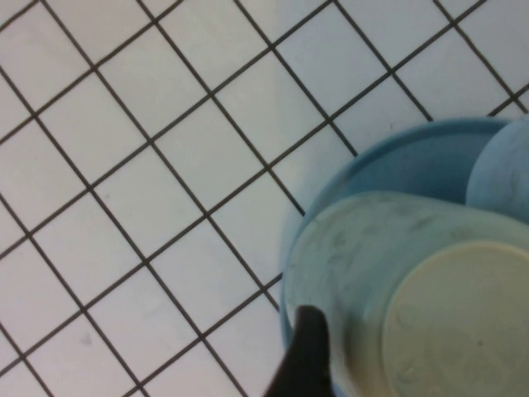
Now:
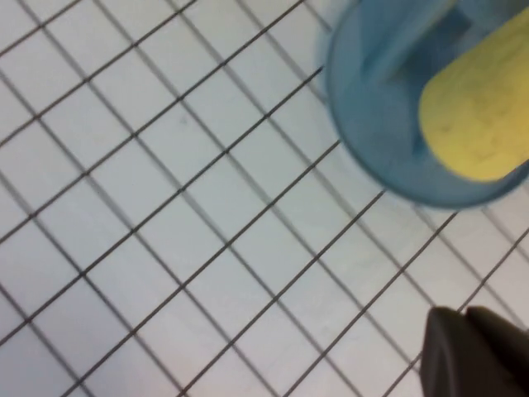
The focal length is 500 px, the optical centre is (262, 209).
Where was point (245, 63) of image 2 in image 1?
[180, 257]
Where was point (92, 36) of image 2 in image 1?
out of view
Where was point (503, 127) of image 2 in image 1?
out of view
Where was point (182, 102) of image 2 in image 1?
[89, 312]
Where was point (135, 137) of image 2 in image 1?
[27, 359]
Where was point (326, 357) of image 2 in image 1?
out of view
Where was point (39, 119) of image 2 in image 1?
out of view
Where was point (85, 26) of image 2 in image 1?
out of view
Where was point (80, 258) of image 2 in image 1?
out of view
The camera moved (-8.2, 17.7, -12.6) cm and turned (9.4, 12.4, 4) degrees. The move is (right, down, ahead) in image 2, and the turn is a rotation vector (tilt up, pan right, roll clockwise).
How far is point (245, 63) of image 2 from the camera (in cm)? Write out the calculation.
Match in image 1: (180, 257)
Lens distortion: small
Without the rotation = (180, 257) rotated by (-9.4, -12.4, -4) degrees = (65, 358)
Disparity in y = 358 - 63 = 295 px
Pixels from centre = 358 - 209 = 149 px
Depth = (focal length * move down - pixels from centre * move ahead) / disparity = (500 * 17.7 - 149 * (-12.6)) / 295 = (8850 - (-1877.4)) / 295 = 10727.4 / 295 = 36.4 cm
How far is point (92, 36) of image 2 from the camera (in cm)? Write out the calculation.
Match in image 1: out of view, so can't triangulate
Depth ~ 35.0 cm
